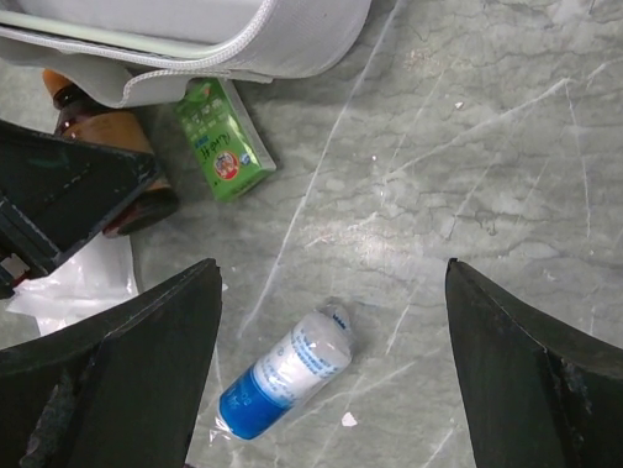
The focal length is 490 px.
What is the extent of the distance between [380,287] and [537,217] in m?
0.085

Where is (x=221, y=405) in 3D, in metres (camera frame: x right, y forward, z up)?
(-0.049, 0.278, -0.095)

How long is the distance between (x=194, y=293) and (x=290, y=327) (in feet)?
0.531

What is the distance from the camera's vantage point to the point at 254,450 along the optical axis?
1.030 feet

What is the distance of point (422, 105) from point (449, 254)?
0.239 ft

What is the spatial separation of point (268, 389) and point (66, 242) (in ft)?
0.398

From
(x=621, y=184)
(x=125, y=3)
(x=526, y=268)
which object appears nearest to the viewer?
(x=621, y=184)

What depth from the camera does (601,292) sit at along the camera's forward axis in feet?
0.676

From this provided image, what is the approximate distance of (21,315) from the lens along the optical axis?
388mm

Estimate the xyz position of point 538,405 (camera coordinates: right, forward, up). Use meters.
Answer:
(0.035, 0.074, -0.027)

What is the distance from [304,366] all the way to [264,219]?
0.082 m

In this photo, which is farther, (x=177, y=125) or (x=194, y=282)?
(x=177, y=125)

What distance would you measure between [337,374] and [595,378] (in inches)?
8.92

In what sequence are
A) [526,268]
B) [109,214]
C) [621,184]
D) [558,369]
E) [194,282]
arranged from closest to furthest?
[558,369]
[194,282]
[621,184]
[526,268]
[109,214]

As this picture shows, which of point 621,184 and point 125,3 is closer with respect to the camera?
point 621,184

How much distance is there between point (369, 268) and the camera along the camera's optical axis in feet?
0.830

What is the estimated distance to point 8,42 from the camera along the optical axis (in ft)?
0.826

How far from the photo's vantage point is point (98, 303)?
34.3 centimetres

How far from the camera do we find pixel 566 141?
20.0cm

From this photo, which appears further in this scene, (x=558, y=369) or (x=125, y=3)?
(x=125, y=3)

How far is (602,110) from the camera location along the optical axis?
0.191 m

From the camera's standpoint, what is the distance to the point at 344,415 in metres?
0.279

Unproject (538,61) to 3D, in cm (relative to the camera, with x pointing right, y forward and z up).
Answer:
(9.8, 19.8, 7.4)
